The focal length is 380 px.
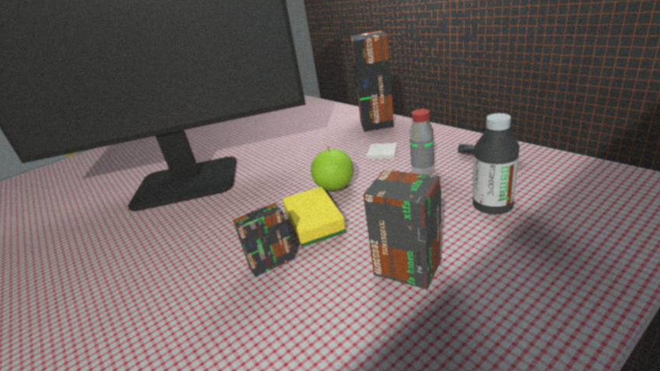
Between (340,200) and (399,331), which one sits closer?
(399,331)

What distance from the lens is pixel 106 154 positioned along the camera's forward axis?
3.610 feet

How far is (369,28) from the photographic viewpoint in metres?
1.263

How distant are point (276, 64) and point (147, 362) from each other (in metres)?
0.554

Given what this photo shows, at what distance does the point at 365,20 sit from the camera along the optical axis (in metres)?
1.262

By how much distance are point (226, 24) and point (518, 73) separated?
2.313ft

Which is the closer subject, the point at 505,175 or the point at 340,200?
the point at 505,175

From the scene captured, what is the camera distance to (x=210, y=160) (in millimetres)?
906

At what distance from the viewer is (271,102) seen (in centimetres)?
77.9

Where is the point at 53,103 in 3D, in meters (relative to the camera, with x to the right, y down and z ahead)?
(-0.529, -0.156, 0.713)

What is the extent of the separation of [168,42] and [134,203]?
0.327m

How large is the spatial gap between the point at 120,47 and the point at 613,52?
966mm

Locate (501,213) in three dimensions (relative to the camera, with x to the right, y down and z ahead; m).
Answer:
(0.257, 0.042, 0.569)

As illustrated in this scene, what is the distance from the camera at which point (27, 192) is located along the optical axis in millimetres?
942

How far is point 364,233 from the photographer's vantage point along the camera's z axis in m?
0.581

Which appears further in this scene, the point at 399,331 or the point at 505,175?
the point at 505,175

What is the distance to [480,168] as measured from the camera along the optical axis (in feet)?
1.803
